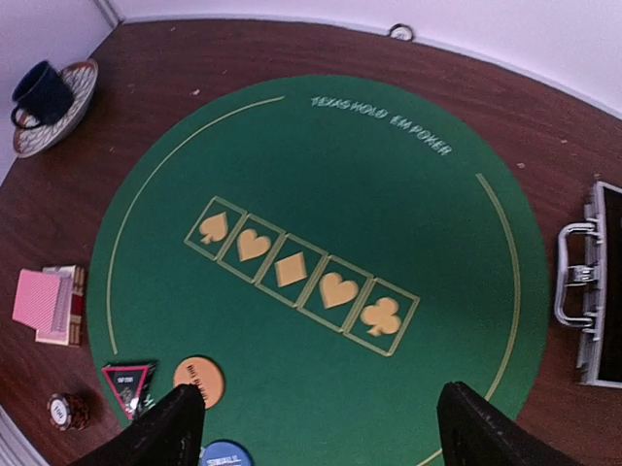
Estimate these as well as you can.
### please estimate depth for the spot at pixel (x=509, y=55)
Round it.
36cm

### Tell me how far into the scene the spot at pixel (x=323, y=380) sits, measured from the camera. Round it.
26cm

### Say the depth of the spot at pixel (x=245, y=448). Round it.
24cm

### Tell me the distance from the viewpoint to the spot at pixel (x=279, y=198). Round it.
32cm

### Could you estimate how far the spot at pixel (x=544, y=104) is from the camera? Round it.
33cm

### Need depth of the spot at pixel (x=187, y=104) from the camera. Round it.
39cm

